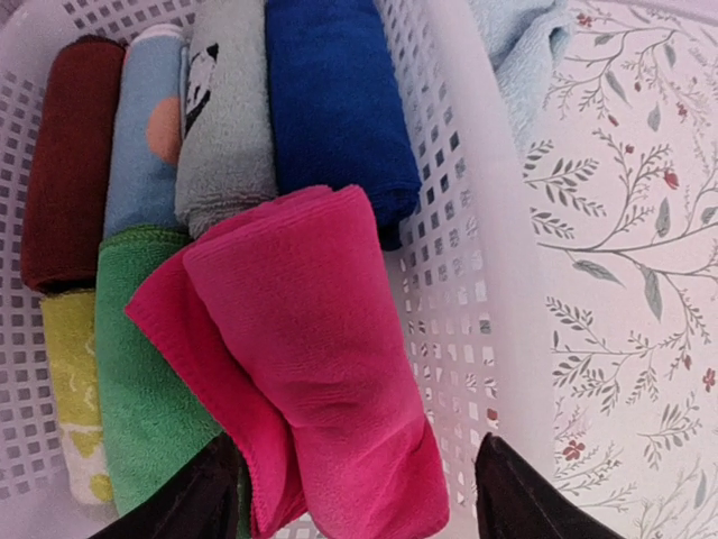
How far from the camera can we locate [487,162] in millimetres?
108

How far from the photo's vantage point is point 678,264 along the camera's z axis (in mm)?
201

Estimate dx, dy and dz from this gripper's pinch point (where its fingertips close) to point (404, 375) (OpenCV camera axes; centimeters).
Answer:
(1.4, -1.9, 1.3)

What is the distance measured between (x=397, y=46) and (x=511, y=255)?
113 millimetres

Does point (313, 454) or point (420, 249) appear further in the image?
point (420, 249)

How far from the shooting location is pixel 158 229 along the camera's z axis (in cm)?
15.1

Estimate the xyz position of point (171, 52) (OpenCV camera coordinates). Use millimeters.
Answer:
(-102, -117, 173)

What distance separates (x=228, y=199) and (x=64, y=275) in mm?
97

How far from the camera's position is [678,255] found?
201mm

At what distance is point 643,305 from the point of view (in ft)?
0.651

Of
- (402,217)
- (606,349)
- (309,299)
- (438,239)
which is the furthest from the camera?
(606,349)

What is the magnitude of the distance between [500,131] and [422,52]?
0.173 ft

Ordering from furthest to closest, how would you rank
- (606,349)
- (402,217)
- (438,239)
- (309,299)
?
(606,349) > (402,217) > (438,239) > (309,299)

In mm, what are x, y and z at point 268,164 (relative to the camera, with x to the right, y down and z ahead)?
(-37, -42, 157)

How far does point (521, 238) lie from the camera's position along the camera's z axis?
0.341 ft

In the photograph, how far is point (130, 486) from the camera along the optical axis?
0.131m

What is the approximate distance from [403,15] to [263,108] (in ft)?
0.250

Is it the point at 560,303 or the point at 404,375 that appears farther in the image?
the point at 560,303

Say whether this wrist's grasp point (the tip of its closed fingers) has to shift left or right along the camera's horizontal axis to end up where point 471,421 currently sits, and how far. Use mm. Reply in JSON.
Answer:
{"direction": "right", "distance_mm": 41}

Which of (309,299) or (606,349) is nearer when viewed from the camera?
(309,299)

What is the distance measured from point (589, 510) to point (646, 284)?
15.3 cm

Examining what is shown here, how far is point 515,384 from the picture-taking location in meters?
0.098

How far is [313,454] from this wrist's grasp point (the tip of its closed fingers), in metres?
0.016

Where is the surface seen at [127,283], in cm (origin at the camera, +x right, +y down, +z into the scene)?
(-9.8, 0.8, 14.4)

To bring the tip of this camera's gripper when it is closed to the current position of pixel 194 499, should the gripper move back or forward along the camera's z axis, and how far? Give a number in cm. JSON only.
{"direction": "back", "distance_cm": 2.9}

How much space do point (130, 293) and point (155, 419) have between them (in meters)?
0.054

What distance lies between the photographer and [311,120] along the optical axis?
15.0cm
